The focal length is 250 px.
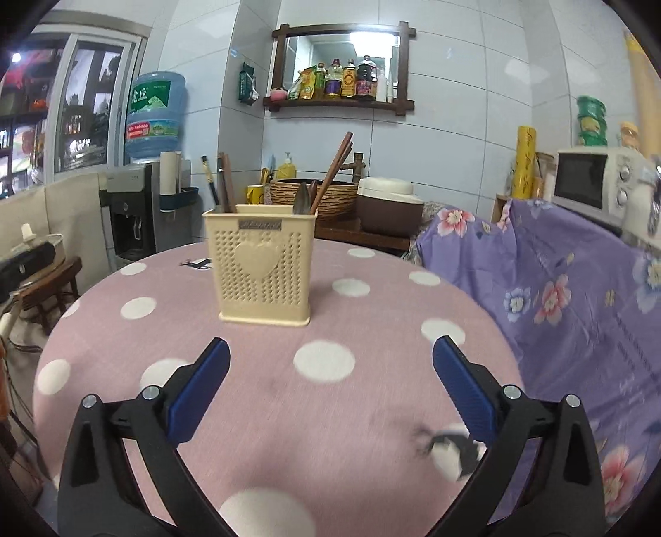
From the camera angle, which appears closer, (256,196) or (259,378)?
(259,378)

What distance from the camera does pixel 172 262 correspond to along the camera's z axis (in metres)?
0.513

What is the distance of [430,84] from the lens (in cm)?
96.5

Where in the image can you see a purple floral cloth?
[558,289]

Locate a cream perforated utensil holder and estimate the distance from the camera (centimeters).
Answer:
(259, 264), 30.7 centimeters

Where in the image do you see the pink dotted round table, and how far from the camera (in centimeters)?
(330, 413), 21.7 centimeters

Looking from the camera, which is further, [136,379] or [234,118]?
[234,118]

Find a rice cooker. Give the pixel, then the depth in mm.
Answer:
[389,202], 768 mm

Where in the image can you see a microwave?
(594, 181)

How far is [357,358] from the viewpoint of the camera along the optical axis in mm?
296

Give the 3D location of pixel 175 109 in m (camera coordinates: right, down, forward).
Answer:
(-0.661, -0.666, 0.772)

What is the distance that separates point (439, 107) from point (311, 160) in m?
0.729

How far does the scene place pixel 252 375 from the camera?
25.3 cm

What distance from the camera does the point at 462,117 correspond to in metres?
0.993

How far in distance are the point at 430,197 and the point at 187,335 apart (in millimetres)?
1219

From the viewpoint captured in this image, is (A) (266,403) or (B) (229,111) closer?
(A) (266,403)

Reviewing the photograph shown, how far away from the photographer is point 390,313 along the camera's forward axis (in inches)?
15.56

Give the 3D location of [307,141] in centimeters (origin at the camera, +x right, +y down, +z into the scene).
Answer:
(-12.1, -65.3, 121.1)

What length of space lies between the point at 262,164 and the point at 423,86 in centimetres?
96.4

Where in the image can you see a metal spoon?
[300, 199]

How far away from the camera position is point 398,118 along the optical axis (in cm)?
107.7

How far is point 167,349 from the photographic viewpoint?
264 millimetres

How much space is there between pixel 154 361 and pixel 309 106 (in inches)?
51.70
